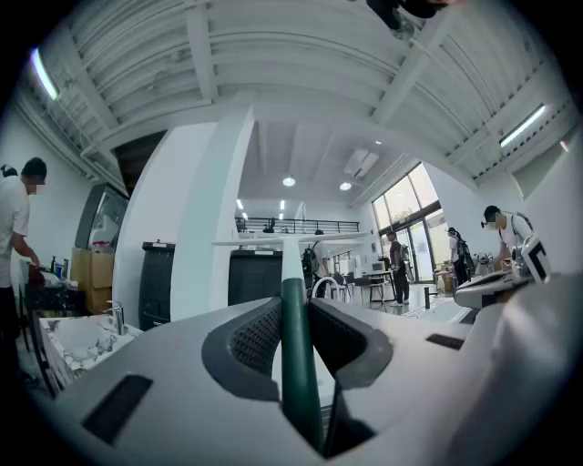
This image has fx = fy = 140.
**Question:** distance camera pixel (205, 306)
A: 1.36 m
B: 0.48 m
C: 0.81 m
D: 0.29 m
**Answer:** B: 0.48 m

**Question:** Tell me the depth offset from pixel (166, 249) to pixel (394, 201).
A: 4.53 m
B: 7.81 m
C: 13.47 m
D: 23.23 m
**Answer:** A: 4.53 m

**Question:** depth of pixel (249, 205)
A: 6.57 m
B: 3.81 m
**Answer:** A: 6.57 m

